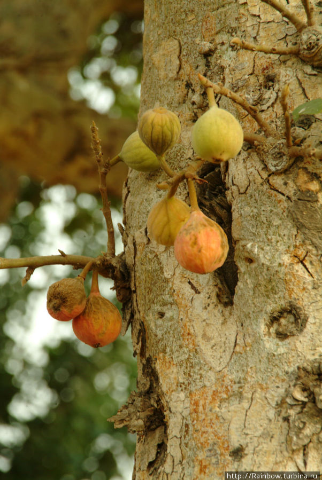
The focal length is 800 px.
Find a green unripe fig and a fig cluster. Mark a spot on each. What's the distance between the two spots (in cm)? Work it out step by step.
Green unripe fig: pixel (217, 135), depth ≈ 39.1 cm
Fig cluster: pixel (171, 209), depth ≈ 42.2 cm
Offset across the image ≈ 4.1 cm
Depth offset = 42.2 − 39.1 = 3.1 cm
Distance = √(offset across the image² + depth offset²) = √(4.1² + 3.1²) = 5.1 cm
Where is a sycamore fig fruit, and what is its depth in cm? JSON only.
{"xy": [97, 319], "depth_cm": 47.6}
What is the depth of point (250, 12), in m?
0.489
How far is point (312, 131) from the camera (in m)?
0.442
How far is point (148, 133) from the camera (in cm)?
41.9
